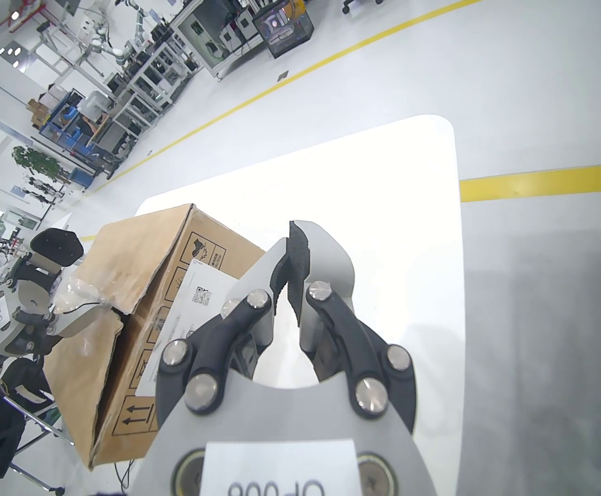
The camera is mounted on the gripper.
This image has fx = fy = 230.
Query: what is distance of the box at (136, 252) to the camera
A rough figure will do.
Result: 10 in
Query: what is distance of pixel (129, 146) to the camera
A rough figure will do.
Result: 183 in
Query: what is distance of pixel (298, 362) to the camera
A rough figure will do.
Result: 11 in
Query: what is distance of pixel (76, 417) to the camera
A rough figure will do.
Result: 8 in
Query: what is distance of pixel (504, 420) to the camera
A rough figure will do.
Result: 21 in
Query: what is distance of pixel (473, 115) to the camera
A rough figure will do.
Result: 36 in
